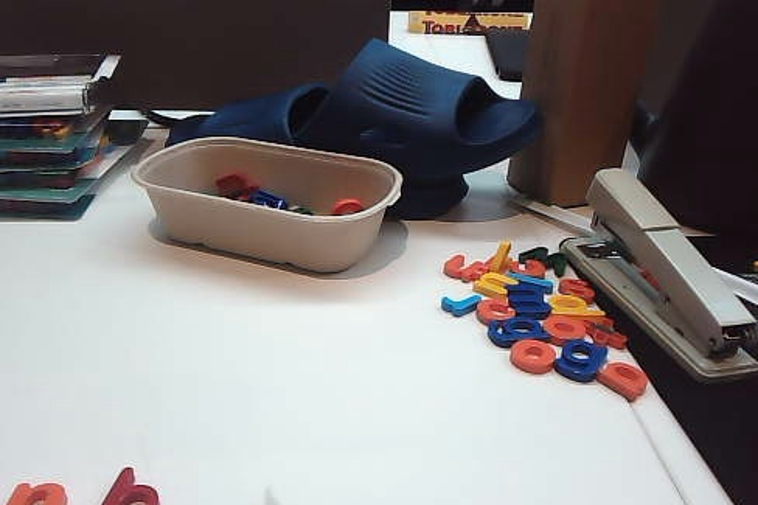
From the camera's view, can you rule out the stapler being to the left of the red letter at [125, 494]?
Yes
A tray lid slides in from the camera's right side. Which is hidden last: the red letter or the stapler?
The red letter
